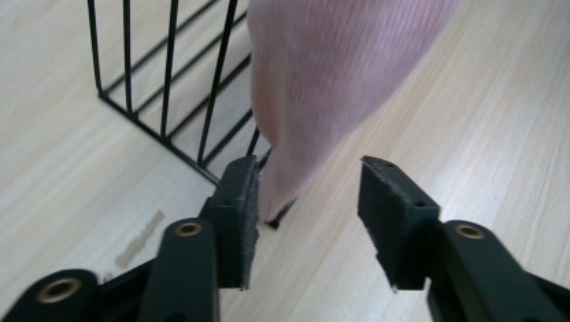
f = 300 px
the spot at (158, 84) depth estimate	22.7cm.
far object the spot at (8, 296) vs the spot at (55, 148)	The spot at (55, 148).
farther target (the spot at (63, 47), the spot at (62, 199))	The spot at (63, 47).
